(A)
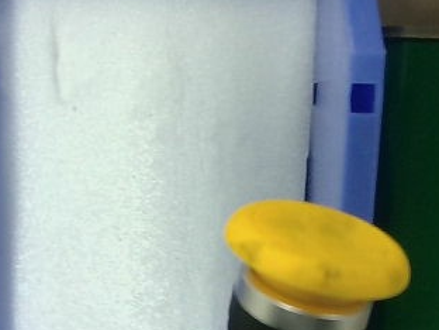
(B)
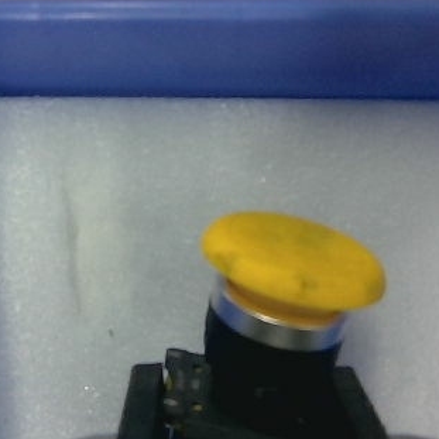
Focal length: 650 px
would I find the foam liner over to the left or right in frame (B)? Left.
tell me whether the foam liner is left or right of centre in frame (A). Left.
